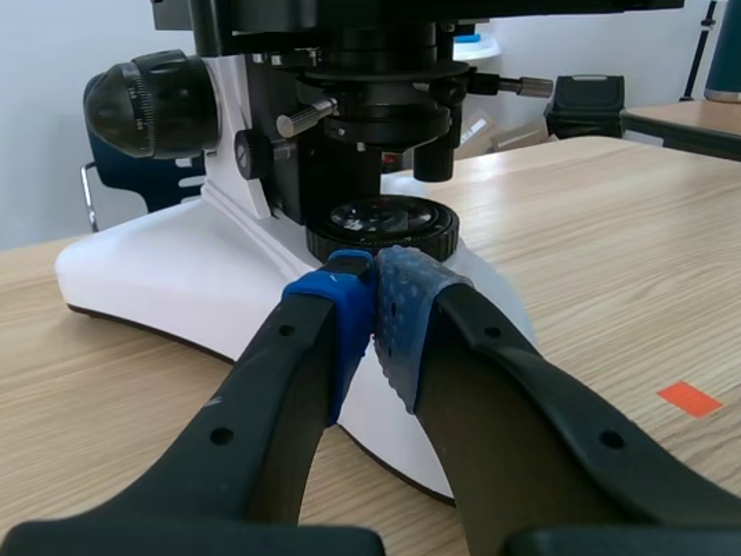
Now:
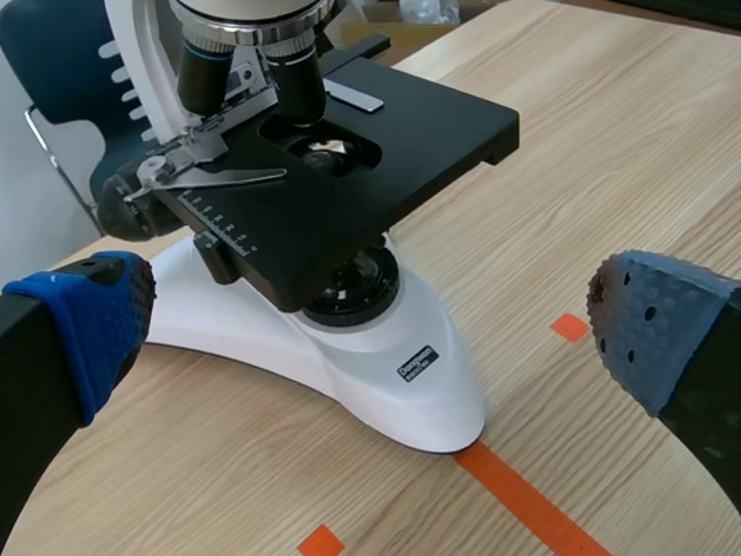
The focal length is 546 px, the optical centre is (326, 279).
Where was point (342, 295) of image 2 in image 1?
[372, 228]
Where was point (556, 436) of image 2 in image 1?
hidden
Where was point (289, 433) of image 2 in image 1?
hidden
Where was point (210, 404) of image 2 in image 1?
[145, 396]
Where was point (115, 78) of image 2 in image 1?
[178, 163]
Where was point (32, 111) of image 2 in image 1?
[89, 168]
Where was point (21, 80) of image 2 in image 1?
[90, 137]
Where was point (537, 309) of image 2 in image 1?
[634, 371]
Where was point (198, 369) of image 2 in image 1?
[147, 357]
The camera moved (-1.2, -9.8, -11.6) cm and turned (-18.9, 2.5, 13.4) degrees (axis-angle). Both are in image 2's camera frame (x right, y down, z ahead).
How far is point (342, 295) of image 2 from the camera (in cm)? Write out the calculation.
Same point in image 1: (372, 228)
Lens distortion: small
Corrected for the turn = (372, 228) rotated by (18.9, -2.5, -13.4) degrees = (315, 28)
Shift in y = 28 - 295 = -267 px
Pixels from centre = 28 - 279 = -251 px
Depth = (focal length × move down - pixels from centre × move ahead) / shift = (546 × (-9.8) - (-251) × (-11.6)) / (-267) = (-5350.8 - 2911.6) / (-267) = -8262.4 / (-267) = 30.9 cm
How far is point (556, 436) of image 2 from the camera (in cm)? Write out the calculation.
Same point in image 1: hidden, so can't triangulate
Depth by eye ≈ 31.8 cm
